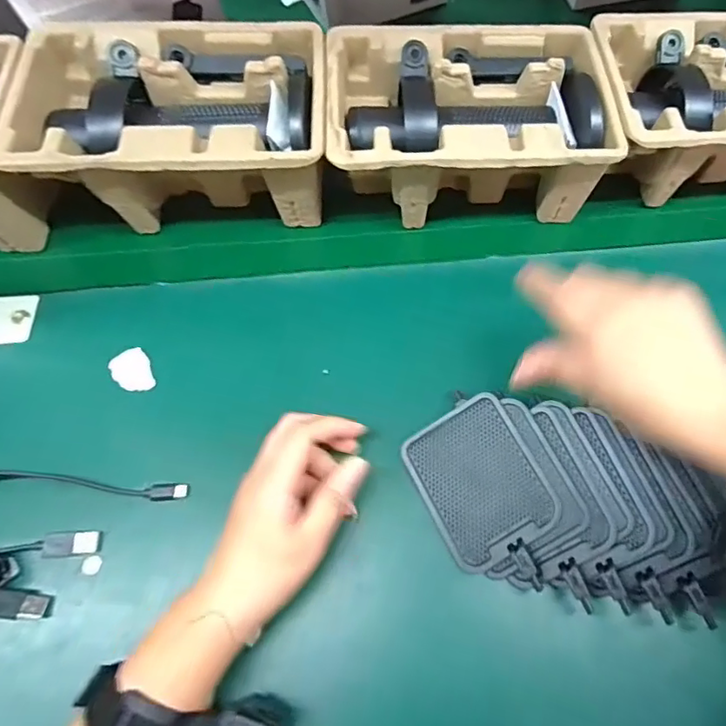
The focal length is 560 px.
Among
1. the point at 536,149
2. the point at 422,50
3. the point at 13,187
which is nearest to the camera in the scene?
the point at 536,149

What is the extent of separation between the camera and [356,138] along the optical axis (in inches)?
16.99

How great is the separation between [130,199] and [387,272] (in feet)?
0.688

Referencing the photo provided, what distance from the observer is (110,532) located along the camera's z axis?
417mm

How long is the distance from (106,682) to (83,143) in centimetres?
34.7

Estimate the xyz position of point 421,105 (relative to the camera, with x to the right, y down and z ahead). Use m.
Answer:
(0.051, -0.220, 0.447)

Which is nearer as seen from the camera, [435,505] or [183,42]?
[435,505]

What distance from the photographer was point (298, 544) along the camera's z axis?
350mm

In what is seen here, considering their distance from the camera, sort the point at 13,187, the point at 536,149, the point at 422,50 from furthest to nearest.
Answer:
the point at 13,187, the point at 422,50, the point at 536,149

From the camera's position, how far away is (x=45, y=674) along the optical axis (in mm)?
393

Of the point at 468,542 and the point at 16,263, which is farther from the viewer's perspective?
the point at 16,263

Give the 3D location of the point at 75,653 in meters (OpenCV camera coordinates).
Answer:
(-0.169, 0.171, 0.395)

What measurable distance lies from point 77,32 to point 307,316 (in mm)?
282

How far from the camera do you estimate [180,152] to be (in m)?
0.400

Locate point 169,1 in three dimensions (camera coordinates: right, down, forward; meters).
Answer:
(-0.165, -0.315, 0.473)

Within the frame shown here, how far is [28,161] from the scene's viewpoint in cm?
40.8

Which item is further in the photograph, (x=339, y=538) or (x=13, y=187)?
(x=13, y=187)

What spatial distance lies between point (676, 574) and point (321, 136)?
1.274ft

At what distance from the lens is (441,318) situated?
47.5 cm

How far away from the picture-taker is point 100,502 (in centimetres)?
41.8

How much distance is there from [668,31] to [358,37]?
0.271 metres

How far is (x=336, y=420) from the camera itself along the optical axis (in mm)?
387

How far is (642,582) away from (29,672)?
377 mm
